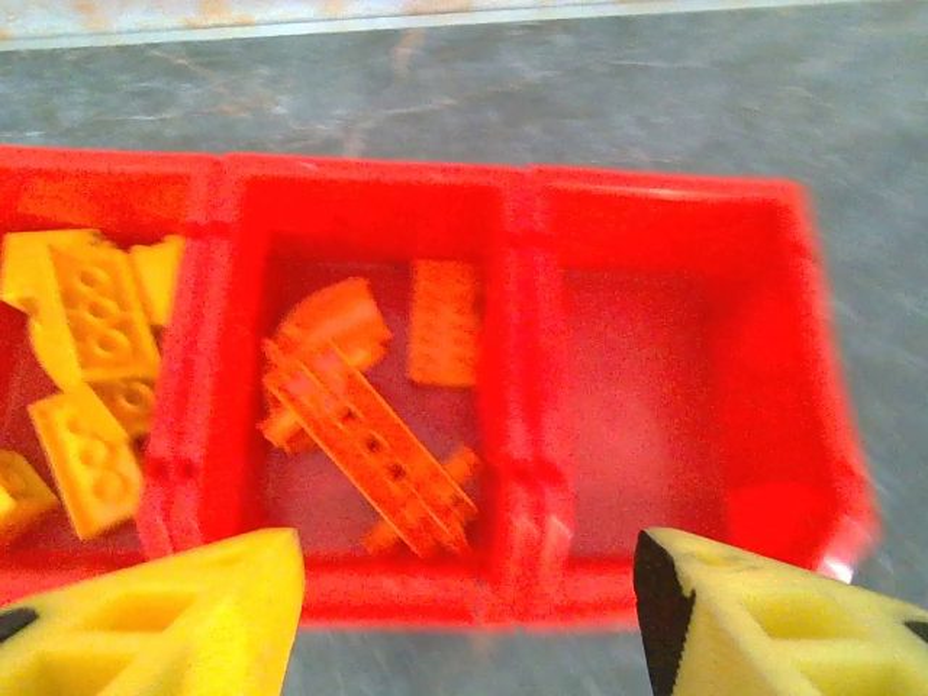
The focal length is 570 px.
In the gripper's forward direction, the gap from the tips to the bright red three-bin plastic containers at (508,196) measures 163 mm.
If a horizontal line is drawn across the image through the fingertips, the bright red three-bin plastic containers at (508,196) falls above it.
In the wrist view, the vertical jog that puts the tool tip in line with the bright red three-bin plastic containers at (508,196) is 28 mm up.
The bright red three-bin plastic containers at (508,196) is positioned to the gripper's right.
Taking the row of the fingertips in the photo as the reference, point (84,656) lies below it.
